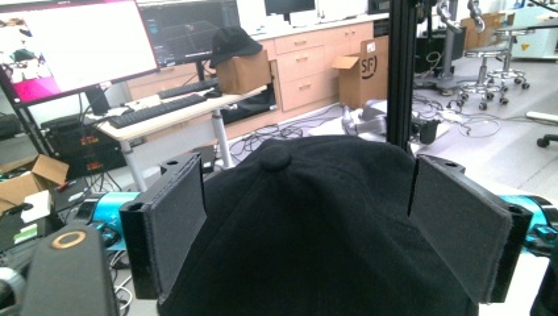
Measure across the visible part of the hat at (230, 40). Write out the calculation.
Physical size ≈ 14.2 cm
Edges: (226, 28), (235, 55)
Size in the image = √((235 - 226)² + (55 - 28)²) = 28 px
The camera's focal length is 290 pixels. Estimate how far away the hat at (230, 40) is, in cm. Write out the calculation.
Distance from the camera = focal length × physical size / size in the image = 290 × 14.2 / 28 = 147.1 cm
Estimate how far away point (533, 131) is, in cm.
205.2
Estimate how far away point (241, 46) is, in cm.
141.1
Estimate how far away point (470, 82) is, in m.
3.00
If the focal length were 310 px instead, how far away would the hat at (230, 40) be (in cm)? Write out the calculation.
Distance from the camera = focal length × physical size / size in the image = 310 × 14.2 / 28 = 157.2 cm
